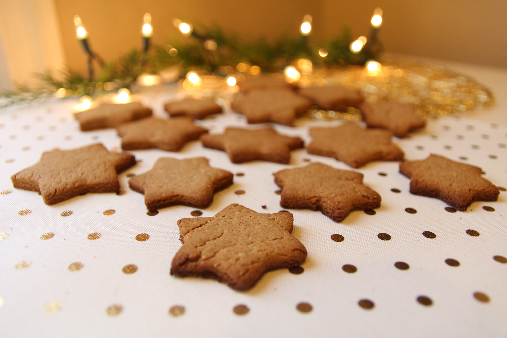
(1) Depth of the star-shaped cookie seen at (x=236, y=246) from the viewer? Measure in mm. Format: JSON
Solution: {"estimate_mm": 218}
